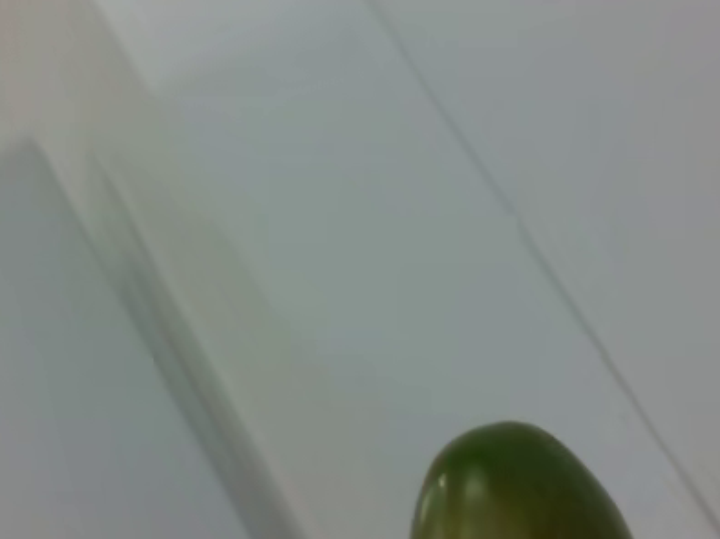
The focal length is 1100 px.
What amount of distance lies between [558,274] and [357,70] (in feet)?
0.61

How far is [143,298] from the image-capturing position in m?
1.39

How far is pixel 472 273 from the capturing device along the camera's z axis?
670mm

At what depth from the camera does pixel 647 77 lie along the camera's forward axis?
0.49 meters

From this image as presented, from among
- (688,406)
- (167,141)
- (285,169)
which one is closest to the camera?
(688,406)

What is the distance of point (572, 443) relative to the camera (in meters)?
0.65

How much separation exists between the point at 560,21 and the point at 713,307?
5.83 inches

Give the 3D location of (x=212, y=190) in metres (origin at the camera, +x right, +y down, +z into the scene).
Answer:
(-0.131, -0.070, 0.985)

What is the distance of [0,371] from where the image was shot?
134.3 cm

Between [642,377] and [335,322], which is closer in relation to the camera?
[642,377]

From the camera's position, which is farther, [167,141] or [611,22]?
[167,141]

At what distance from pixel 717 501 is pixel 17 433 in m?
0.97

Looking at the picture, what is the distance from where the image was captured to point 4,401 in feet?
4.38

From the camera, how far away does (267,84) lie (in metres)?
0.80

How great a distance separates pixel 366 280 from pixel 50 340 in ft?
2.23

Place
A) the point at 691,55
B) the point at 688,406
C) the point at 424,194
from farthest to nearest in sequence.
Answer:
the point at 424,194
the point at 688,406
the point at 691,55

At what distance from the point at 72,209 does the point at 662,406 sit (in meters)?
0.96

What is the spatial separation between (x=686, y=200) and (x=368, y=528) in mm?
591

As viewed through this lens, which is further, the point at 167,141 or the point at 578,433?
the point at 167,141

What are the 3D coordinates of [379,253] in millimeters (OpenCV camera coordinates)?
(13, -11, 761)

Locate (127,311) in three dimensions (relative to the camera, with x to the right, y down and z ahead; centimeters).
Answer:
(-28.6, 5.1, 134.5)

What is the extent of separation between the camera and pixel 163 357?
1.35m

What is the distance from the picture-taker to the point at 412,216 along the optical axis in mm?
704
